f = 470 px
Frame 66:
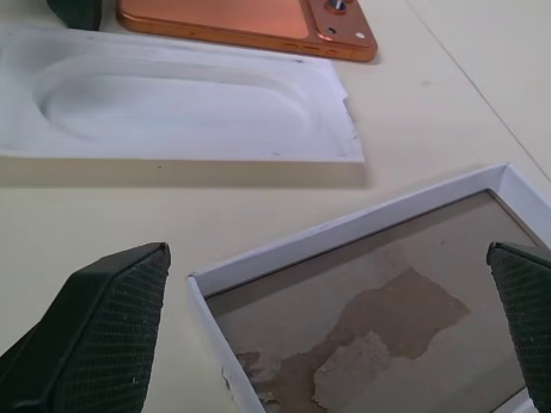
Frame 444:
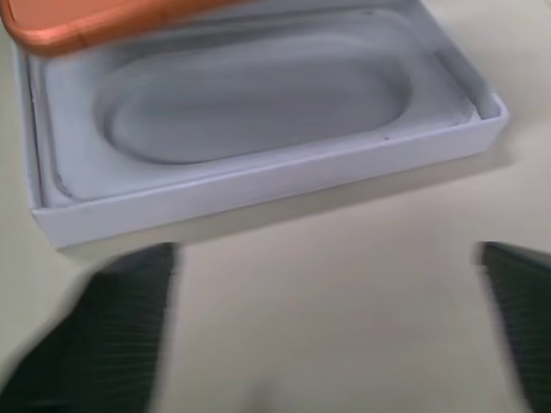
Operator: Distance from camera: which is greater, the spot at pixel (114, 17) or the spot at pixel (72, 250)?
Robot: spot at pixel (72, 250)
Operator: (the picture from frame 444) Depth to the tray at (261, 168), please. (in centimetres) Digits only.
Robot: 17.4
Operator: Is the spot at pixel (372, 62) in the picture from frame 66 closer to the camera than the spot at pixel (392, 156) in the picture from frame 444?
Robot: No.
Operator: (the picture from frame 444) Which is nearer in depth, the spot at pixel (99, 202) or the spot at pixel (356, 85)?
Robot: spot at pixel (99, 202)
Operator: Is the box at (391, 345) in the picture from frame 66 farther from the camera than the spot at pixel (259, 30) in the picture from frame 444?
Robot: No.
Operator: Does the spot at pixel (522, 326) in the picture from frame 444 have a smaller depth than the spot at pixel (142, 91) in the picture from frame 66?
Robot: Yes.
